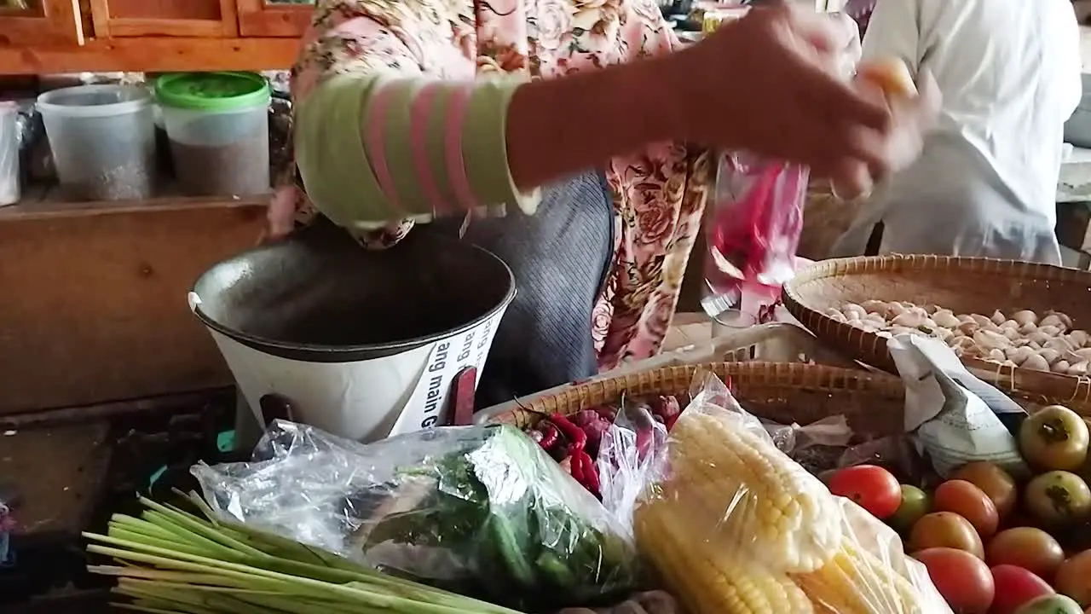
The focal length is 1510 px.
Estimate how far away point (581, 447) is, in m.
1.265
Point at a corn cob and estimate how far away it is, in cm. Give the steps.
Position in the image: (752, 495)
Edges: (671, 431), (830, 556)
Apparent size = √((830 - 671)² + (556 - 431)²) = 202 px
True size ≈ 14.7 cm
Depth = focal length × true size / apparent size = 1510 × 14.7 / 202 = 109.9 cm
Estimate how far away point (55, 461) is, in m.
2.421
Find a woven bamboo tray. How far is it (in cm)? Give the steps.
Position in the image: (752, 392)
Edges: (493, 419), (903, 396)
Apparent size = √((903 - 493)² + (419 - 396)²) = 411 px
True size ≈ 38.2 cm
Depth = focal length × true size / apparent size = 1510 × 38.2 / 411 = 140.3 cm
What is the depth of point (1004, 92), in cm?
221.7
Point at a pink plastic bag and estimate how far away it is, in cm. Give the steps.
Position in the image: (752, 236)
Edges: (732, 323), (770, 162)
Apparent size = √((770 - 732)² + (323 - 162)²) = 165 px
True size ≈ 19.3 cm
Depth = focal length × true size / apparent size = 1510 × 19.3 / 165 = 176.6 cm
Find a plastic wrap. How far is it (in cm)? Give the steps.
Position in the image: (435, 509)
Edges: (197, 466), (632, 552)
Apparent size = √((632 - 197)² + (552 - 466)²) = 443 px
True size ≈ 32.5 cm
Depth = focal length × true size / apparent size = 1510 × 32.5 / 443 = 110.8 cm
